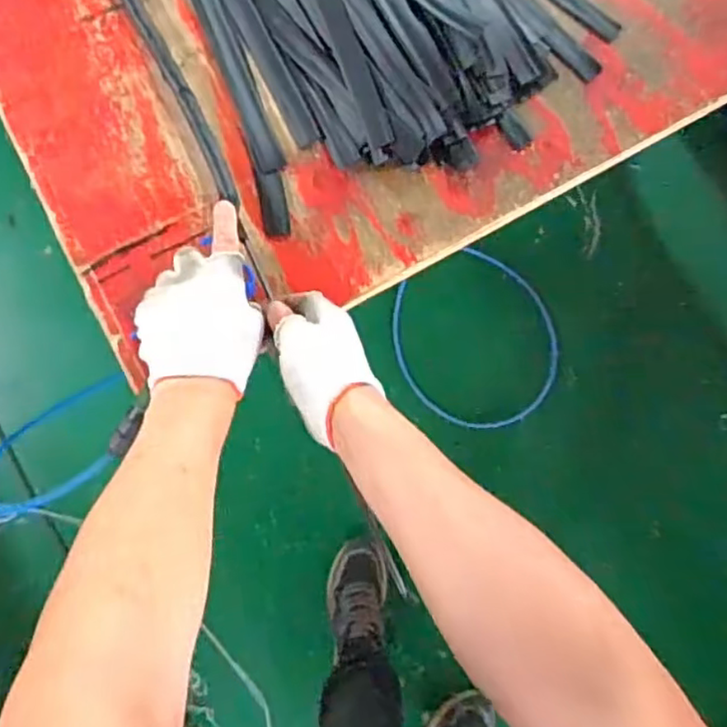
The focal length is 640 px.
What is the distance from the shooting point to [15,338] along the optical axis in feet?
4.401

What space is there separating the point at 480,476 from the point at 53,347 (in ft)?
3.427

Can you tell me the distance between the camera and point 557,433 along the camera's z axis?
1.544 meters

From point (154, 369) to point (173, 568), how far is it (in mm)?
190

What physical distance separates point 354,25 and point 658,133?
31.8 centimetres

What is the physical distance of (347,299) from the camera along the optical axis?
603mm

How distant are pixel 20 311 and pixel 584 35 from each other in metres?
1.206

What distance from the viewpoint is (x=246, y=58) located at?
0.611m

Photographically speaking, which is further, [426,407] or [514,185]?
[426,407]

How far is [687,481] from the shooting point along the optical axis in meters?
1.408

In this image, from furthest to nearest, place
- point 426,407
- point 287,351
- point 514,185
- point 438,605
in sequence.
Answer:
1. point 426,407
2. point 514,185
3. point 287,351
4. point 438,605

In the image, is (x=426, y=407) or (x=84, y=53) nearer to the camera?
(x=84, y=53)

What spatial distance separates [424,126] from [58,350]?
41.26 inches

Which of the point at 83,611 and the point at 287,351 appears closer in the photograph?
the point at 83,611

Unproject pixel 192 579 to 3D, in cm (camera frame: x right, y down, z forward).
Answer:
(-10.3, 12.7, 41.6)

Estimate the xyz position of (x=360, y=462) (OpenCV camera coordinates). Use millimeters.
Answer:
(-1, 68, 484)

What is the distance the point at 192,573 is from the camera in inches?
16.42

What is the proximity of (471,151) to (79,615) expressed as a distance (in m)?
0.482

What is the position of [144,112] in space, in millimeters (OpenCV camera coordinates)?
(-216, -252, 609)

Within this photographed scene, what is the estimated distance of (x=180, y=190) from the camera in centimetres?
60.3

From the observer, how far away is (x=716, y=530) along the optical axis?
139.2 cm

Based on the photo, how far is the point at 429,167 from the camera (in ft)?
1.969

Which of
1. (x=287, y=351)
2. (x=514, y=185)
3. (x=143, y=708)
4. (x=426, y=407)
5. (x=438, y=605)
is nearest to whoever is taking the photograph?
(x=143, y=708)
